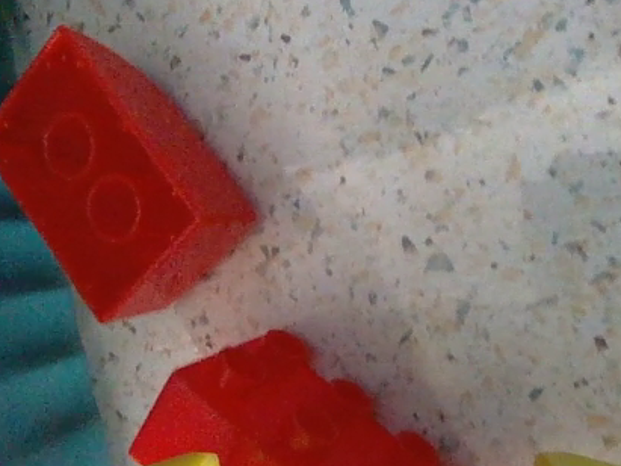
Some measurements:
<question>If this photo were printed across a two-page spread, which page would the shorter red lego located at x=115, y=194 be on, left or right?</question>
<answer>Left</answer>
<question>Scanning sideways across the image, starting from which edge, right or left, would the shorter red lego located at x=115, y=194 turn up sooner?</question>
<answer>Left</answer>
